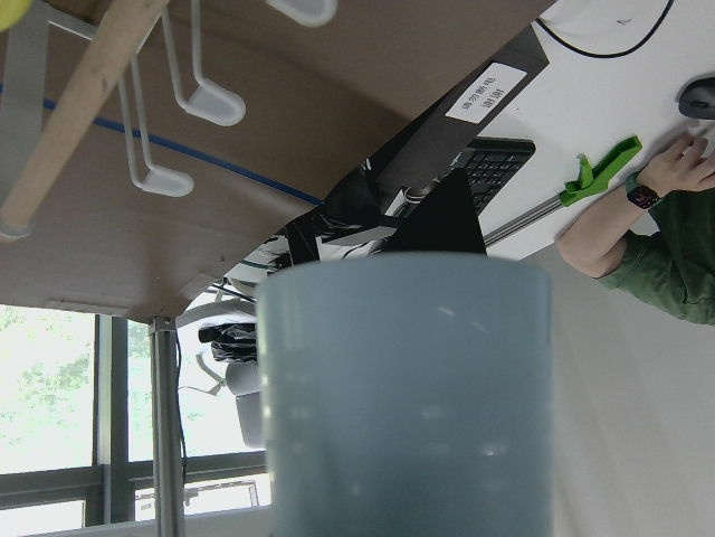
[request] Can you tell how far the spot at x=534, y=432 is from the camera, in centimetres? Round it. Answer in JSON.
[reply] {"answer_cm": 11}
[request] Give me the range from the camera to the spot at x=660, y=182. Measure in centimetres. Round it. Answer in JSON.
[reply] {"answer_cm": 86}
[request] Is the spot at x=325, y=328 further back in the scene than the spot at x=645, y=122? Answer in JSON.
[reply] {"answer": false}
